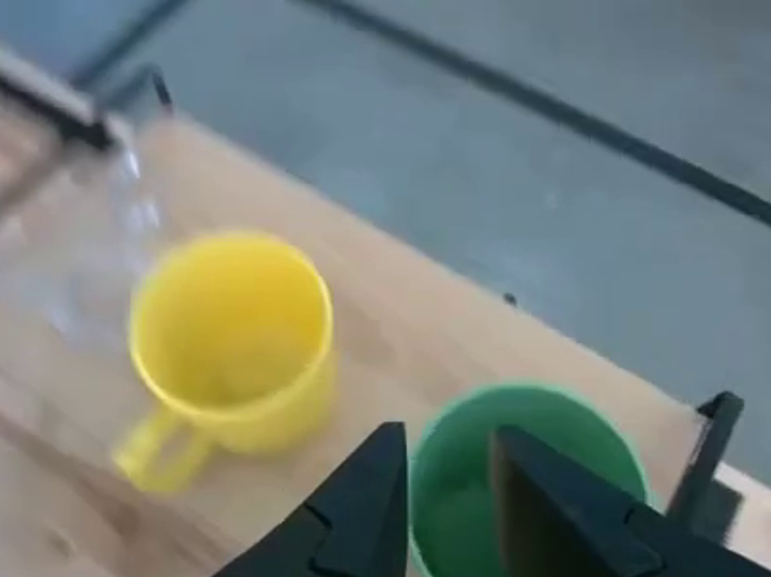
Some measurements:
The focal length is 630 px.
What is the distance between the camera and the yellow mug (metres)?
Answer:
0.315
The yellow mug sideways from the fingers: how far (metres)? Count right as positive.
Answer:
-0.096
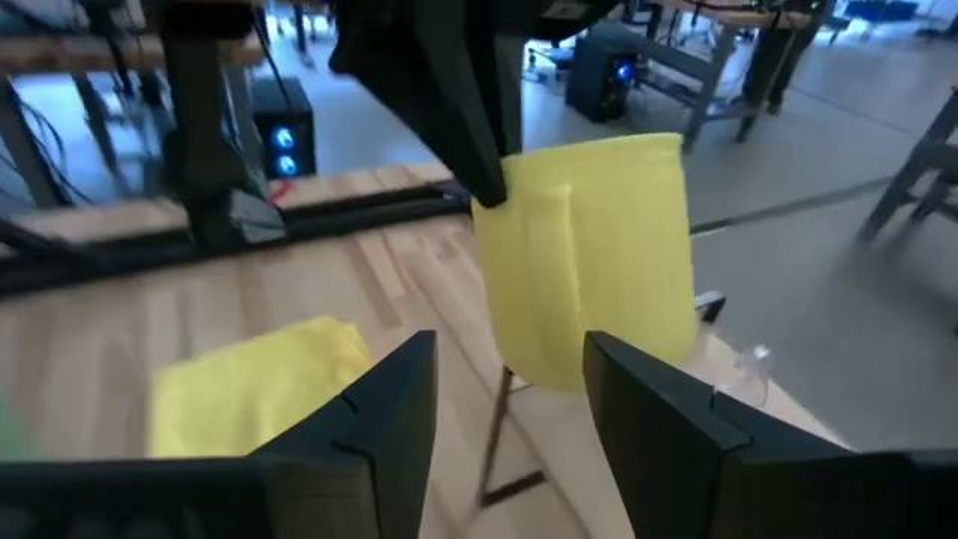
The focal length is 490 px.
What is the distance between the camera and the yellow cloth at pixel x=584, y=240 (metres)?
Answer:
0.159
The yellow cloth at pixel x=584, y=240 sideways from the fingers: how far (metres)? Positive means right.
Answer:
0.024
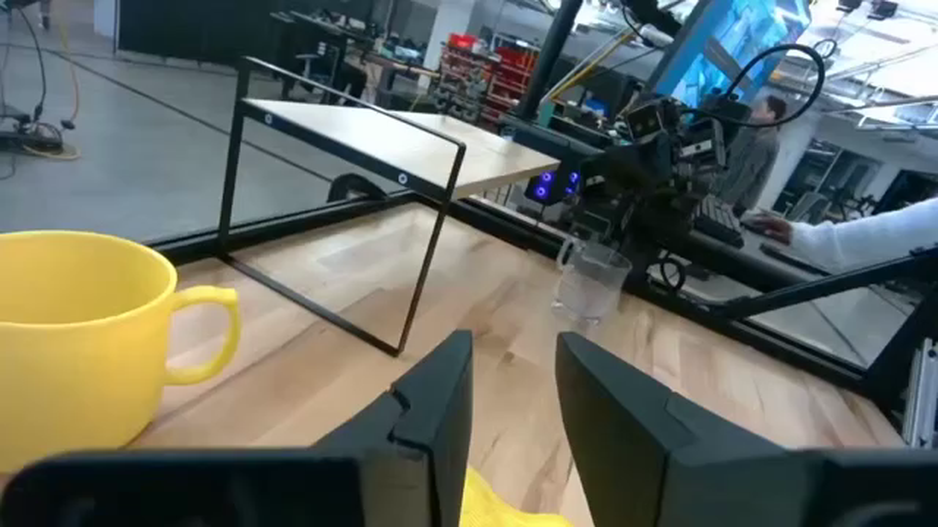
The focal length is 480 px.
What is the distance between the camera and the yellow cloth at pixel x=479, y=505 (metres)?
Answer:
0.287
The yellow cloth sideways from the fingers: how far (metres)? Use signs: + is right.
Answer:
-0.006
